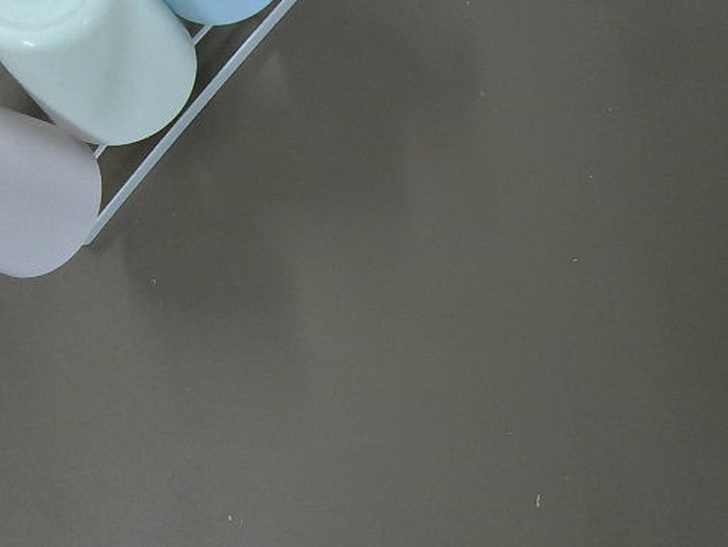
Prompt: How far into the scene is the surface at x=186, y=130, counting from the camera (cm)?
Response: 39.3 centimeters

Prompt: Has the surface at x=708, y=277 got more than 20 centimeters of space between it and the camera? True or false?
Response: True

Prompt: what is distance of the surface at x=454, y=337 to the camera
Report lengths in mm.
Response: 392 millimeters

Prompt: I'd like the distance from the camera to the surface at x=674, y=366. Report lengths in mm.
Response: 383 millimeters

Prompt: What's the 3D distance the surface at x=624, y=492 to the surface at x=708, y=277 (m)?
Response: 0.135 meters

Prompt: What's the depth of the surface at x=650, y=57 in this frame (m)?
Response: 0.368 meters

